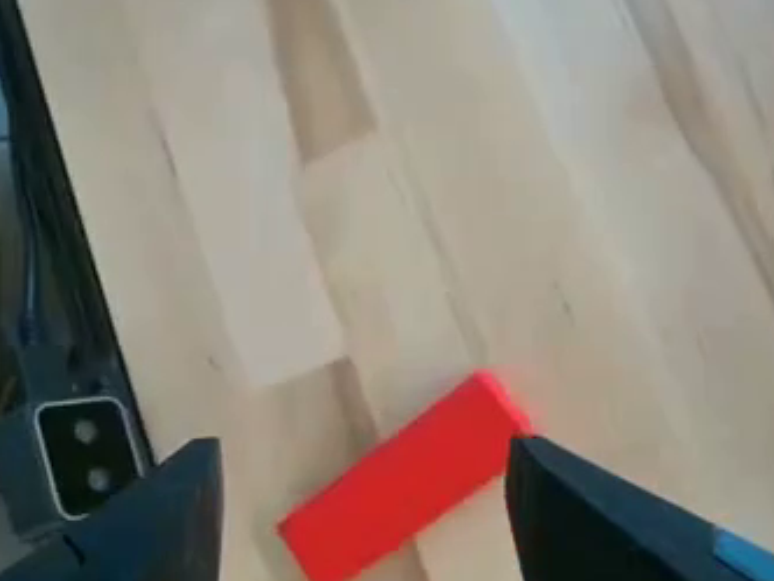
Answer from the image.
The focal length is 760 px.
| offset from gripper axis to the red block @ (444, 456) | 3.4 cm to the right, 6.3 cm down. |
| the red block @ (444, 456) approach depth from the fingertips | 11.4 cm. |
